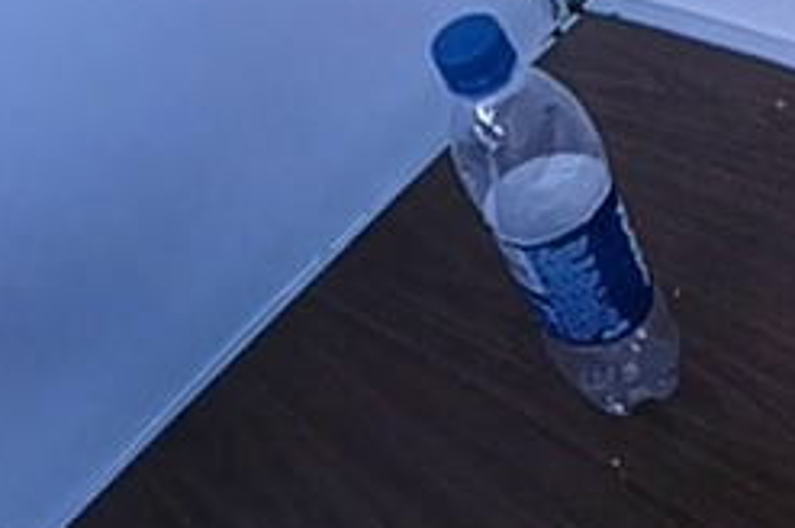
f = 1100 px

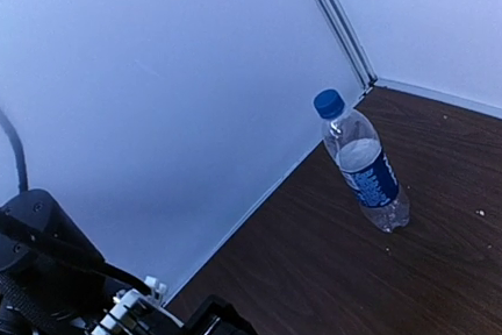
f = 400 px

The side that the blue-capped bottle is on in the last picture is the right.
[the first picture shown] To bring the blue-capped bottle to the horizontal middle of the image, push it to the left.
